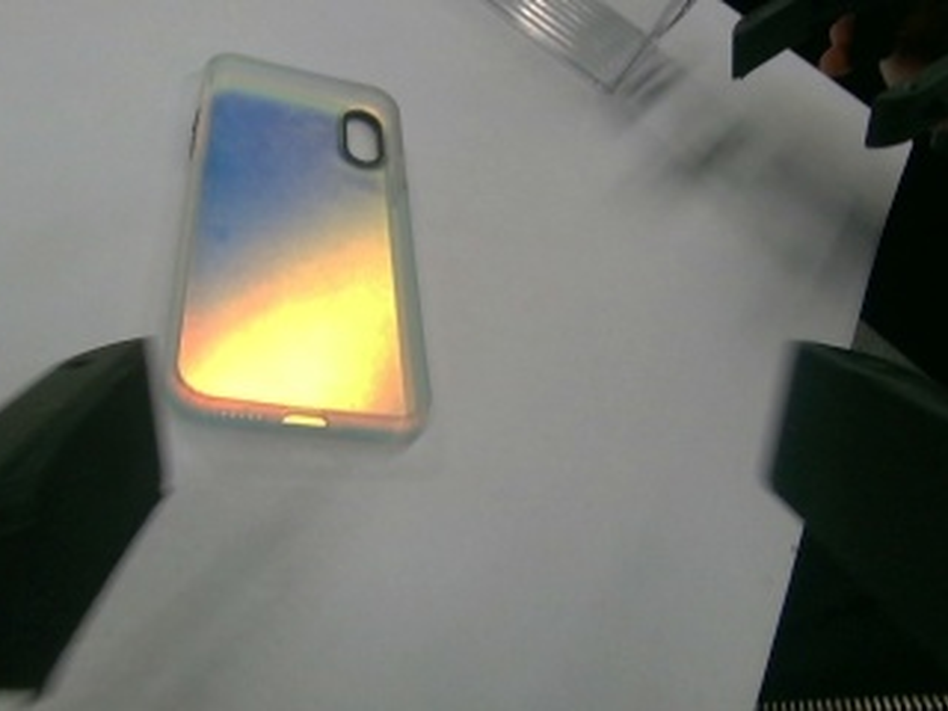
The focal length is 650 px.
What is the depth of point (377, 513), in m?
0.173
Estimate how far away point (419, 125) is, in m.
0.269
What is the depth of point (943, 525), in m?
0.066
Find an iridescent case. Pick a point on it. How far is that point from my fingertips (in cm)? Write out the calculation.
Where the fingertips would meet: pixel (454, 367), depth ~ 11.2 cm
Iridescent case: pixel (297, 354), depth ~ 19.0 cm
Ahead = object depth - fingertip depth = 19.0 - 11.2 = 7.8 cm
Right of the fingertips ~ -3.9 cm
Down from the fingertips ~ -0.3 cm
Straight-line distance = sqrt(ahead**2 + right**2 + down**2) = sqrt(7.8**2 + (-3.9)**2 + (-0.3)**2) = 8.7 cm
